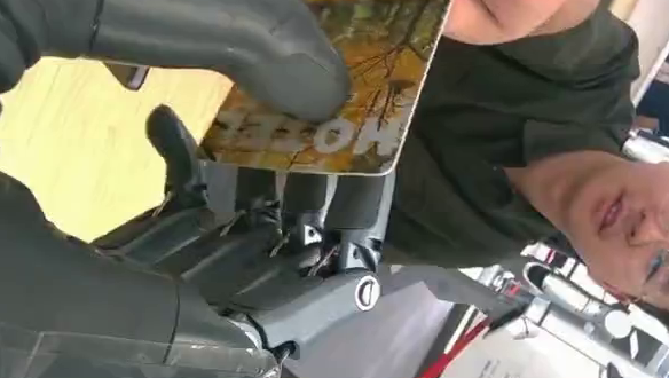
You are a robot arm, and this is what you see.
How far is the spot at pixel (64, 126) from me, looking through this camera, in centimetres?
42.9 centimetres

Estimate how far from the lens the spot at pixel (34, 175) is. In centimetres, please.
42.9 centimetres

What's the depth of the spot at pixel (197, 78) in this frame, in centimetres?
52.6 centimetres

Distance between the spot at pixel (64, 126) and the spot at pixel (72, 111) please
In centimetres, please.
1.5 centimetres

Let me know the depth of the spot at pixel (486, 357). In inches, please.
234.1 inches

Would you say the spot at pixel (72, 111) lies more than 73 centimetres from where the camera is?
No

